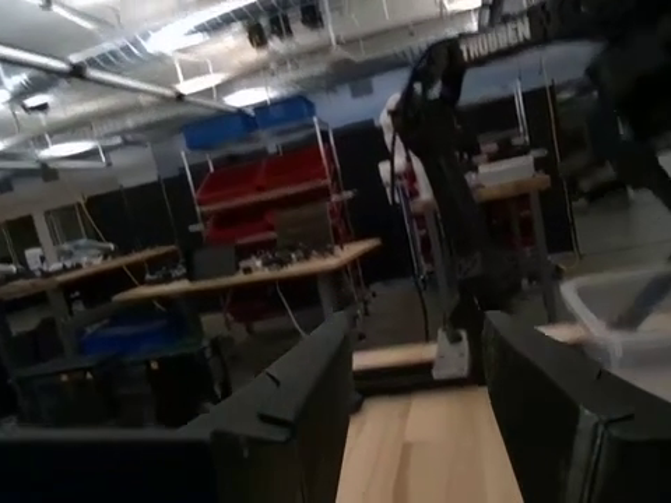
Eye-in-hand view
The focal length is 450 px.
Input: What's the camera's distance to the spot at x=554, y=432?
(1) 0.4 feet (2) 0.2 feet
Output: 2
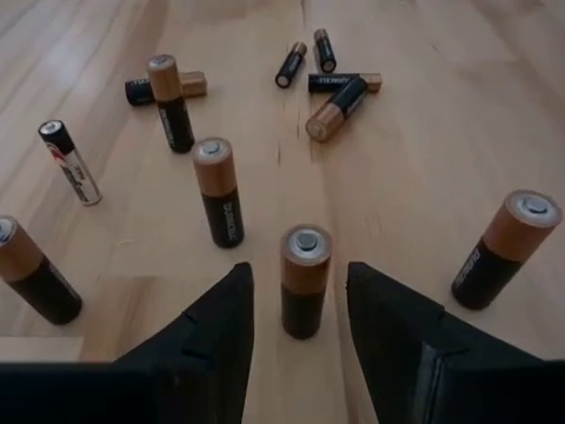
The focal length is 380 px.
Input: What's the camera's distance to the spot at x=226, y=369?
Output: 0.2 feet
